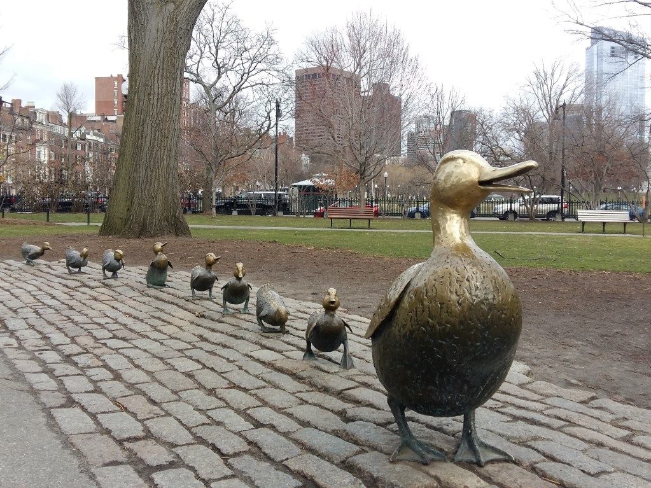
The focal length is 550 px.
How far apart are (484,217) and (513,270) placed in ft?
93.6

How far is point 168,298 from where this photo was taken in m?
7.22

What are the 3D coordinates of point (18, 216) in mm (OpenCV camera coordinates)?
(-17227, -1571, 30886)

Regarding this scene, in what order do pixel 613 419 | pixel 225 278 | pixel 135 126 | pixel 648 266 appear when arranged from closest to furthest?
pixel 613 419 < pixel 225 278 < pixel 648 266 < pixel 135 126

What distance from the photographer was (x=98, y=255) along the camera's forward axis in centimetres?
1107

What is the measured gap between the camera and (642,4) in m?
11.6

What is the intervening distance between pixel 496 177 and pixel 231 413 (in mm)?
2181

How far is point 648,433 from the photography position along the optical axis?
325cm

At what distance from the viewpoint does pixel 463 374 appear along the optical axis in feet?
8.02

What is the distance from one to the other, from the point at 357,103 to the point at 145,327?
2681 cm

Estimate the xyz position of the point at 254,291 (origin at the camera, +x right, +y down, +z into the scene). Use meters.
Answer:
(-0.98, 0.65, 7.55)

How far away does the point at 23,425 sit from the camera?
3.32 m

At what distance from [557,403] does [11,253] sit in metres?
11.8

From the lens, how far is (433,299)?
2439 mm

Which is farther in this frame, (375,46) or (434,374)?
(375,46)

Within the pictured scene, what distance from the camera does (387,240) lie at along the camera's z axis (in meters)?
15.6

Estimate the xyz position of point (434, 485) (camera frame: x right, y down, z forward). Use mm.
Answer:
(493, 1092, 2494)

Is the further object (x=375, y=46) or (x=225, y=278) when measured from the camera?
(x=375, y=46)

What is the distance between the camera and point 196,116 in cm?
3779

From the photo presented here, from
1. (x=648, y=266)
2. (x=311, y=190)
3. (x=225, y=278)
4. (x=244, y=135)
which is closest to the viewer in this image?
(x=225, y=278)

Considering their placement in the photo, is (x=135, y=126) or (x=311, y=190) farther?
(x=311, y=190)

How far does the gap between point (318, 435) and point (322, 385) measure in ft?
2.73

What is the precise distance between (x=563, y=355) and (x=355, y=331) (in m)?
1.91
